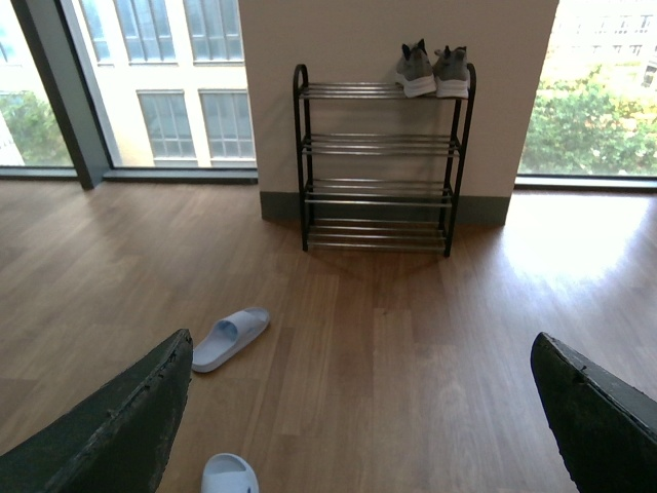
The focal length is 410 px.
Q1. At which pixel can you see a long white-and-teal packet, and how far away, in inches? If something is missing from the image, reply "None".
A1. None

Q2. Locate the sneakers and estimate the distance from the camera (inches). If something is missing from the image, reply "None".
A2. [437, 72], 42.9 inches

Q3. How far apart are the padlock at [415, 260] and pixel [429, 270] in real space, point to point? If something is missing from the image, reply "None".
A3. None

